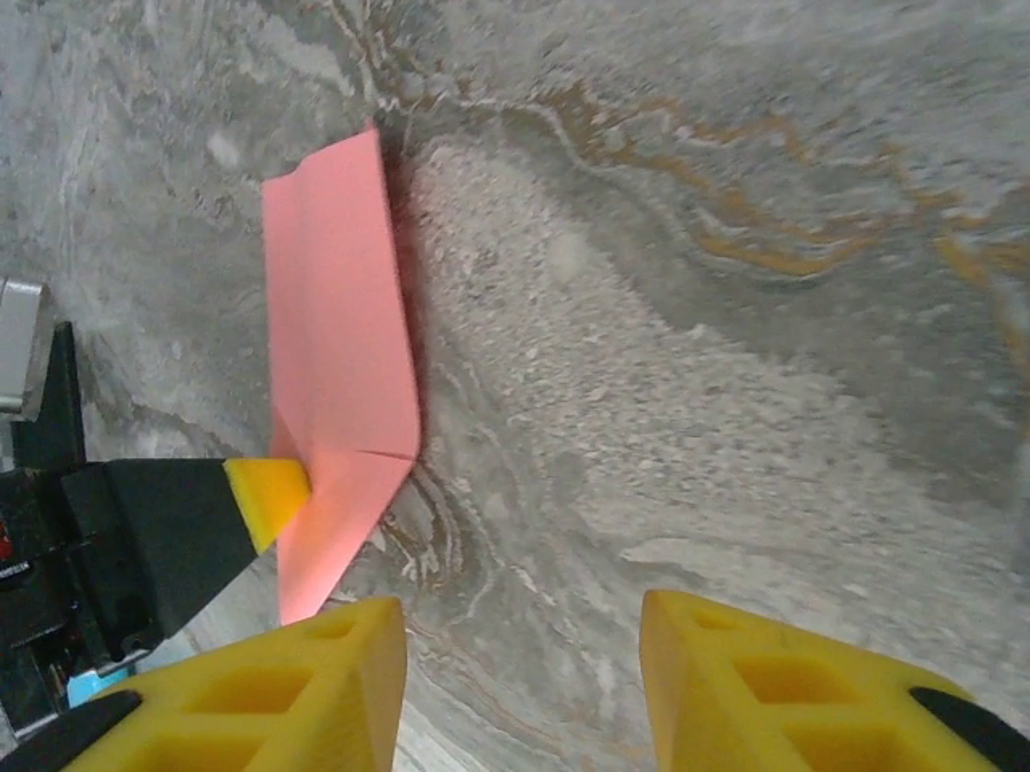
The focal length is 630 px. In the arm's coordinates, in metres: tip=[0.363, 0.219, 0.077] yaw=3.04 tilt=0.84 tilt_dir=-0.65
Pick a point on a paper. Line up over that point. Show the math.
Paper: pixel (337, 340)
Where the gripper would land: (709, 538)
Gap right in the picture ≈ -0.139 m
Gap up in the picture ≈ 0.047 m
Picture right, in the arm's axes = (cos(yaw), sin(yaw)) = (cos(3.04), sin(3.04)) = (-0.995, 0.101)
Picture up, in the arm's axes = (-sin(yaw), cos(yaw)) = (-0.101, -0.995)
Move = gap right * picture right + gap up * picture up = -0.139 * (-0.995, 0.101) + 0.047 * (-0.101, -0.995) = (0.134, -0.061) m
Target = tip + move = (0.363, 0.219) + (0.134, -0.061) = (0.497, 0.158) m
Distance to move = sqrt(0.134^2 + (-0.061)^2) = 0.147 m
Lined up to begin with (within 0.02 m)? 0.147 >= 0.02, so no
